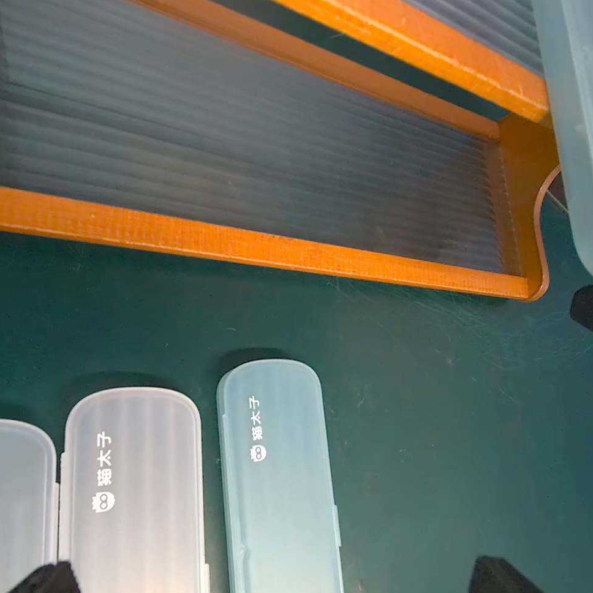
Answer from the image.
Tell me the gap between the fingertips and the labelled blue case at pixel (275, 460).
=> Roughly 6.6 inches
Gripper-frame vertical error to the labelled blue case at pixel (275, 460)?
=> Down by 3.8 inches
